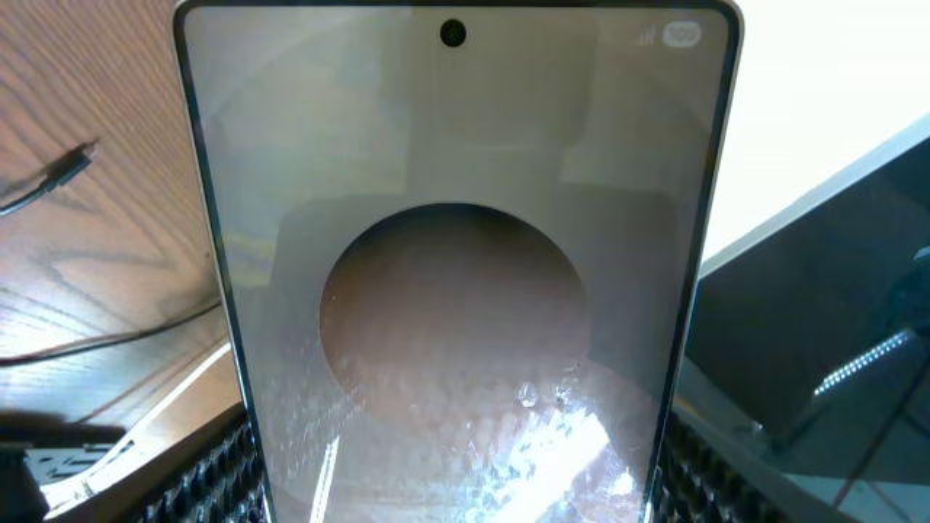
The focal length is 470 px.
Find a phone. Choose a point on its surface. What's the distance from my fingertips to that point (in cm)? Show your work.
Where the fingertips would meet: pixel (464, 429), depth ≈ 9.5 cm
Phone: pixel (459, 151), depth ≈ 6.9 cm
Forward = object depth - fingertip depth = 6.9 - 9.5 = -2.6 cm
Right of the fingertips ≈ 0.0 cm
Down from the fingertips ≈ -5.0 cm
Total distance = √(forward² + right² + down²) = √((-2.6)² + 0.0² + (-5.0)²) = 5.6 cm
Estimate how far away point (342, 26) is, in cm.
6.3
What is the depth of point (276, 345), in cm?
8.0
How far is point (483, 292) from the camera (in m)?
0.077
